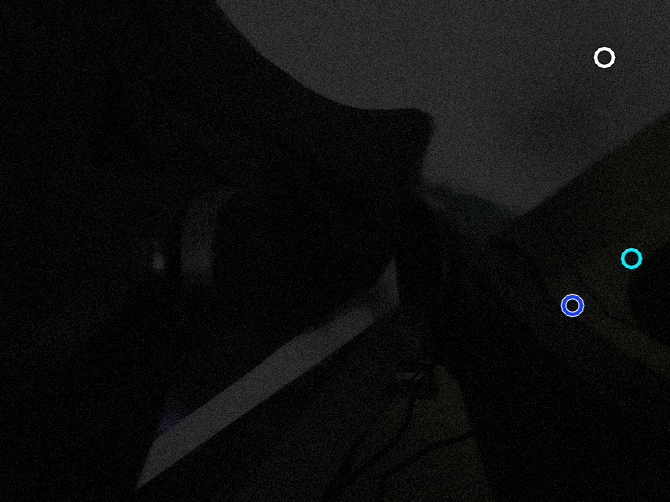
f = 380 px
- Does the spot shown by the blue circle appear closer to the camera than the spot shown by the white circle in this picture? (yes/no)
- no
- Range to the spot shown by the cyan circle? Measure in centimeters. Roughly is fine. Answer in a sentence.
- It's about 73 centimeters away.
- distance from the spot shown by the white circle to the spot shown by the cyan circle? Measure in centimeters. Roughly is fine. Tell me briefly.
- Approximately 77 centimeters.
